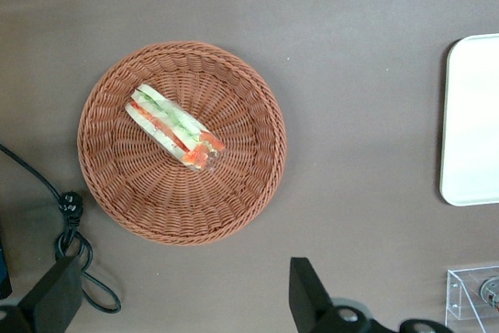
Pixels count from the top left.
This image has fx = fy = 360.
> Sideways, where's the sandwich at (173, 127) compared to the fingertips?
left: 36 millimeters
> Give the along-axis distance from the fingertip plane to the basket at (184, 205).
387 millimeters
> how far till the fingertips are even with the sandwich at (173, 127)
287 millimeters
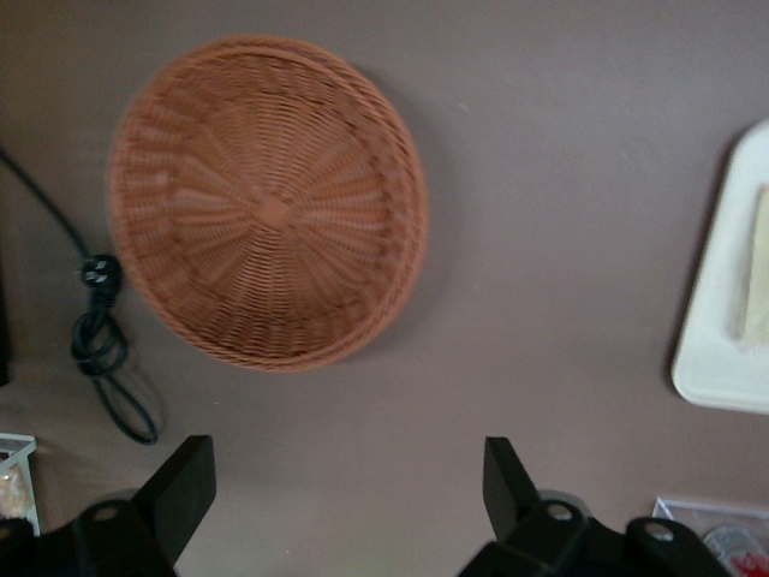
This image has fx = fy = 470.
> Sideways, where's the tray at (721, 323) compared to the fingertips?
right: 332 millimeters
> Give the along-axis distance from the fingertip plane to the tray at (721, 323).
277 millimeters
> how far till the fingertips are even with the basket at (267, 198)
303 millimeters
